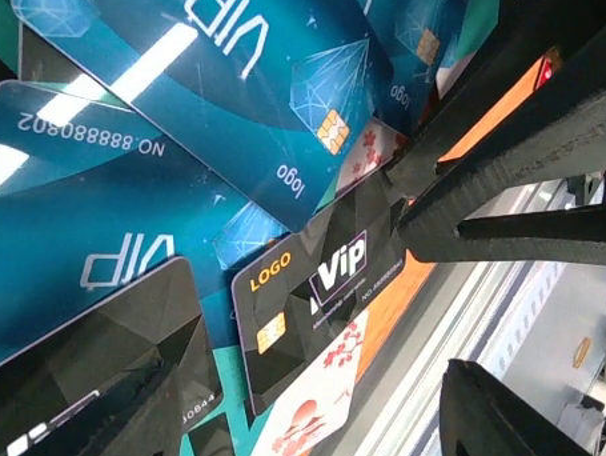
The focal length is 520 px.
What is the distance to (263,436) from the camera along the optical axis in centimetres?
17.5

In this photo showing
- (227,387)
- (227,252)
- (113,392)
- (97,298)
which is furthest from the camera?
(227,387)

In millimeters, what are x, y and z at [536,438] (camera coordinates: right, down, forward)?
(30, 27, 67)

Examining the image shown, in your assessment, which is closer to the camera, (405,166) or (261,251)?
(261,251)

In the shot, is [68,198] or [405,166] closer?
[68,198]

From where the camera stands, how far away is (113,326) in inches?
4.24

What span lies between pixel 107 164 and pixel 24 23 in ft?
0.09

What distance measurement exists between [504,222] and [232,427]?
9.8cm

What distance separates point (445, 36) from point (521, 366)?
0.933 feet

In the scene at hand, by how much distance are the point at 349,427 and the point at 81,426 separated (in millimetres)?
171

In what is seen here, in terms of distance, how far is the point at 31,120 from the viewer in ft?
0.27

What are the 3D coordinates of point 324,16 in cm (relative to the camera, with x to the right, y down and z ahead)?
(0.5, -4.8, 11.6)

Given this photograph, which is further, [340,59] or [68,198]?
[340,59]

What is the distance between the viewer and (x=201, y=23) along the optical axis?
96 millimetres

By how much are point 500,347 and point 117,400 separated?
28.6 centimetres

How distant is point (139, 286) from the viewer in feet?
0.35

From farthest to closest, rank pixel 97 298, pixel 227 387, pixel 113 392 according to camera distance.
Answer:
pixel 227 387, pixel 97 298, pixel 113 392

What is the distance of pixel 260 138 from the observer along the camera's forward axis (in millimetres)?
116

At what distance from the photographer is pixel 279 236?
0.14m

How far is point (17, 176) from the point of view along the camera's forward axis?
85mm

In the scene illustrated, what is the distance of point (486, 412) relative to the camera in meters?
0.08

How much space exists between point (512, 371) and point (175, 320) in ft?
0.99

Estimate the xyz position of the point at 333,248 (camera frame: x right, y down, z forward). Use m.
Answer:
(0.009, 0.006, 0.156)
